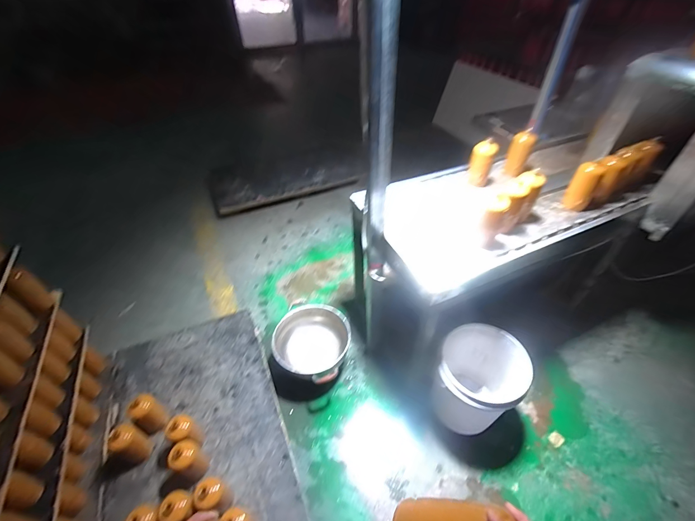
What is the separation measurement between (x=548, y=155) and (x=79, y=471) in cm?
225.3

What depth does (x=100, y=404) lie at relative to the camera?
1.262m

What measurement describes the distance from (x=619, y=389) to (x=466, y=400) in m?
0.878

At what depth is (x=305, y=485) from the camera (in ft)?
3.838

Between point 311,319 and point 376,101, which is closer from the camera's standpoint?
point 376,101

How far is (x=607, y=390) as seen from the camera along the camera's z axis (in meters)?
1.364

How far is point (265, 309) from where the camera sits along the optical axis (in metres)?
1.728

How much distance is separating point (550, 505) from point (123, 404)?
63.43 inches

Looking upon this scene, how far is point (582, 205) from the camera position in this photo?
44.73 inches

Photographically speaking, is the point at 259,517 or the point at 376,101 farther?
the point at 259,517

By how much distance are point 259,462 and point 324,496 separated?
267mm

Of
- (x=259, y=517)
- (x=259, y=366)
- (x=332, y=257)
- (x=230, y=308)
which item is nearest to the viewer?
(x=259, y=517)

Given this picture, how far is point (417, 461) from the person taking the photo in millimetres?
1199

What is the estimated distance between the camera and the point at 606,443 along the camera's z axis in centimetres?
119.9

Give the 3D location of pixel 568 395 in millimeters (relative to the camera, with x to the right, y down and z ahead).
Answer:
(947, 580, 1340)

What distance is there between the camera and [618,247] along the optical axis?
1.314m

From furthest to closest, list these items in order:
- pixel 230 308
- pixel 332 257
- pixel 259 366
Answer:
pixel 332 257 → pixel 230 308 → pixel 259 366

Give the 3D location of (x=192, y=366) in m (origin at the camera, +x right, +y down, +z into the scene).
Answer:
(-0.656, 0.451, 1.376)

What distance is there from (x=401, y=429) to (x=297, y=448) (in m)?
0.420

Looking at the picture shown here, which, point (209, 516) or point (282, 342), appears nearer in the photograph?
point (209, 516)

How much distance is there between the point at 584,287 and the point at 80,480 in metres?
2.137

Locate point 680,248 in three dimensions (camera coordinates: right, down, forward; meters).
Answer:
(1.491, -0.055, 1.394)

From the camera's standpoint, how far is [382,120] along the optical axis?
0.801 metres
